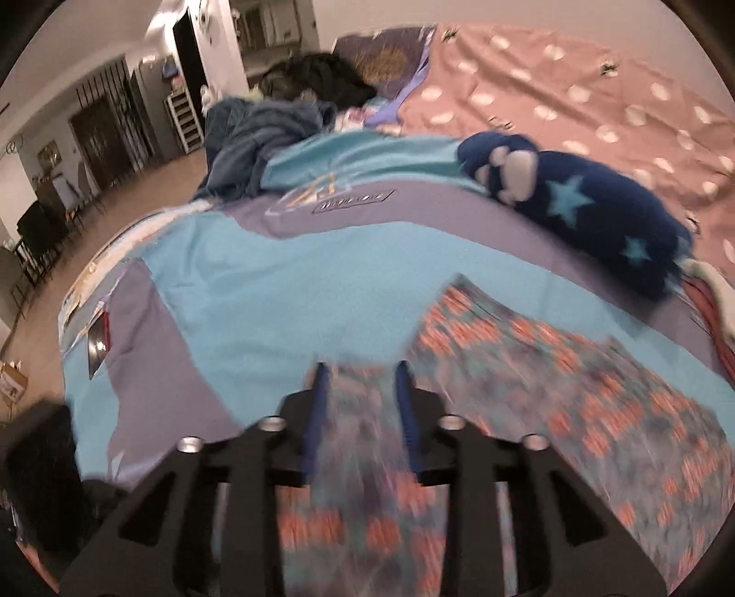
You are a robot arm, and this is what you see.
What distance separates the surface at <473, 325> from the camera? It's about 187 mm away.
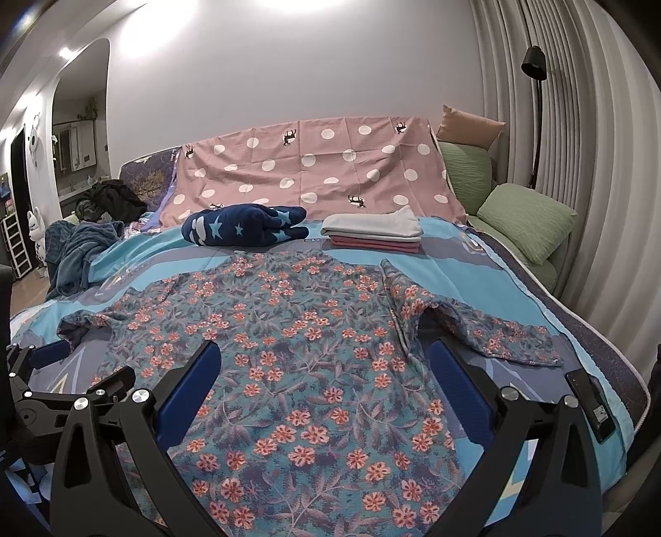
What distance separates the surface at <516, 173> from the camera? It's about 1078 mm away.
